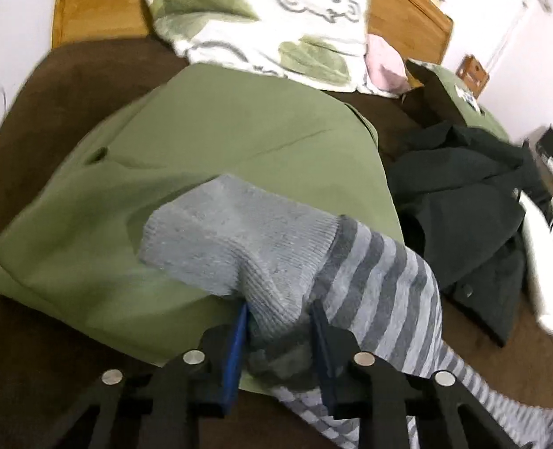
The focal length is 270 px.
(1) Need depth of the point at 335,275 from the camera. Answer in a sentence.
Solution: The depth is 12.8 cm.
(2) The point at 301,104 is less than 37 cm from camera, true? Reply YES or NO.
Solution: YES
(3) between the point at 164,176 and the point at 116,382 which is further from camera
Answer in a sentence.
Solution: The point at 164,176, it's more distant.
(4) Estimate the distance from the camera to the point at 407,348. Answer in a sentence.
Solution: The camera is 11.9 cm from the point at 407,348.
